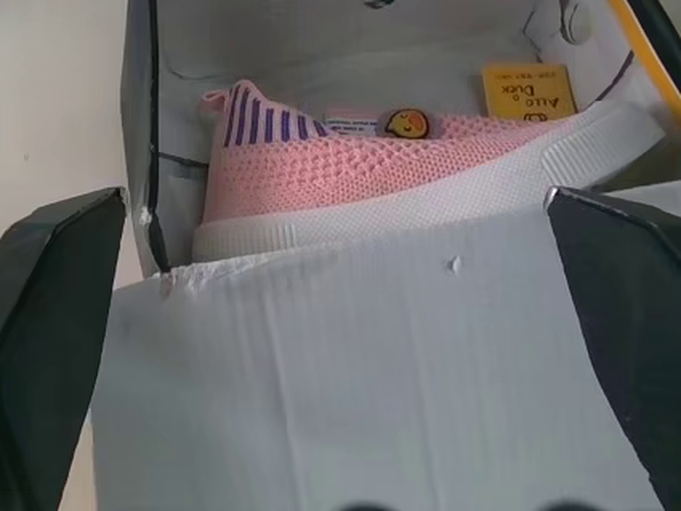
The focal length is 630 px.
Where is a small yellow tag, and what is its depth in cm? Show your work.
Position in the image: (523, 90)
Edges: (486, 92), (571, 92)
Size in the image = 571 - 486 = 85 px
Actual size ≈ 3.2 cm
Depth = focal length * actual size / size in the image = 630 * 3.2 / 85 = 23.7 cm
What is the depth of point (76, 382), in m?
0.078
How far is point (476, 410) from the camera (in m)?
0.132
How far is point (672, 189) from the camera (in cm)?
14.1
